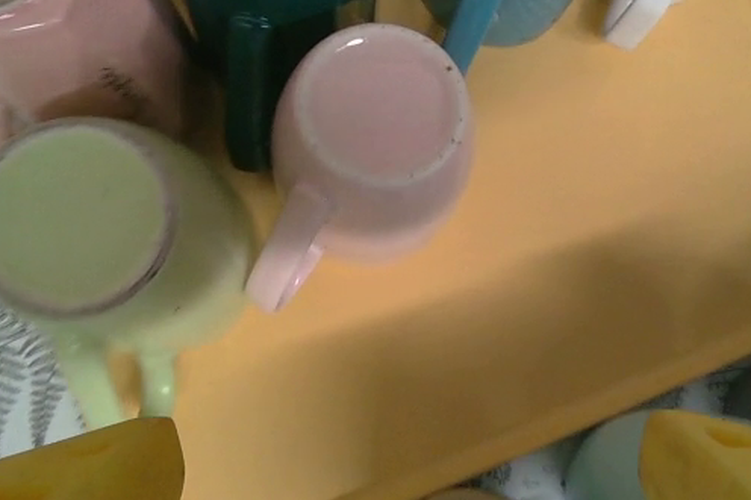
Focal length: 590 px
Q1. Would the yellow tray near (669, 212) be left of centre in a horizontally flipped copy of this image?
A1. yes

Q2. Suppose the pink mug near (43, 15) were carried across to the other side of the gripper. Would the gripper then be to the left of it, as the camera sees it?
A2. yes

